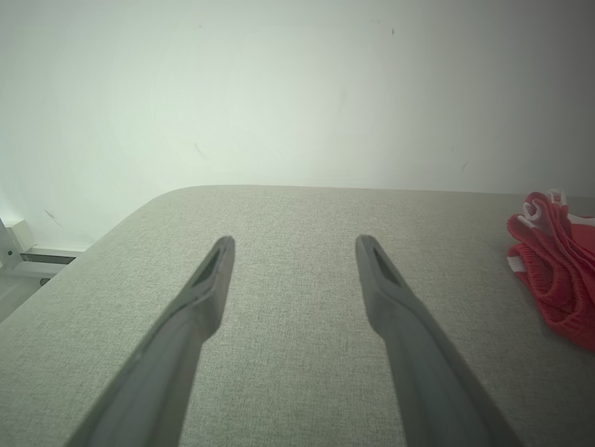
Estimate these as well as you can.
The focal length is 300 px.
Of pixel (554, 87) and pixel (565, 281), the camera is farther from pixel (554, 87).
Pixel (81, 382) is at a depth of twenty-one centimetres.
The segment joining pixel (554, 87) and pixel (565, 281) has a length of fifty-four centimetres.
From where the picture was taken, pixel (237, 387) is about twenty-one centimetres away.
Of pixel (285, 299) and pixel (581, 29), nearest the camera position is pixel (285, 299).
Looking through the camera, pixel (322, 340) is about twenty-four centimetres away.
